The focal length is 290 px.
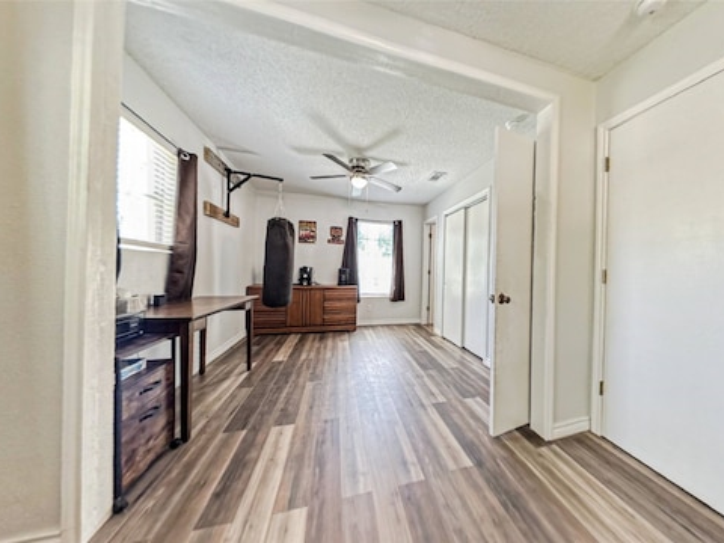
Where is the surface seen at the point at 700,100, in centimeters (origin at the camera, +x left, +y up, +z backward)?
(-157, 79, -106)

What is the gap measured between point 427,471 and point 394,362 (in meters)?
1.76

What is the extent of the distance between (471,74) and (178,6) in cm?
132

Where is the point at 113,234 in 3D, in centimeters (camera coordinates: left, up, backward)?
(92, 14, -129)

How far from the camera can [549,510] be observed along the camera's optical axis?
1116 millimetres

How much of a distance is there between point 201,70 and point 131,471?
2.29 metres

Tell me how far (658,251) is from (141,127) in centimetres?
324

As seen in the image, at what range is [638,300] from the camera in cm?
134

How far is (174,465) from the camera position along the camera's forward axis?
5.41 ft

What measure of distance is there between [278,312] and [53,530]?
3.48 meters

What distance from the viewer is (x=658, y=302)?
124 cm

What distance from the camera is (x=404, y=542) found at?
41.8 inches

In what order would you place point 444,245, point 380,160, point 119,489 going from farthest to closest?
point 444,245, point 380,160, point 119,489

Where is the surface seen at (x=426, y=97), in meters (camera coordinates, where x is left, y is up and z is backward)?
(-0.51, 1.28, -2.05)

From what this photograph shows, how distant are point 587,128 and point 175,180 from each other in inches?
124

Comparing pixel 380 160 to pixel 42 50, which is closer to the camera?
pixel 42 50

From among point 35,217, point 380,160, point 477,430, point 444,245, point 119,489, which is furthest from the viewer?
point 444,245

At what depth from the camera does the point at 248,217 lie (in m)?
4.75

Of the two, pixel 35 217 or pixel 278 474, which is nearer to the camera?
pixel 35 217

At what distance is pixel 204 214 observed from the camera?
3205 millimetres

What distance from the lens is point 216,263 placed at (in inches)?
140

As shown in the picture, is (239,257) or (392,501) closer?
(392,501)

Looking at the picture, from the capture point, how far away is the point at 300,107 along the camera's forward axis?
236cm
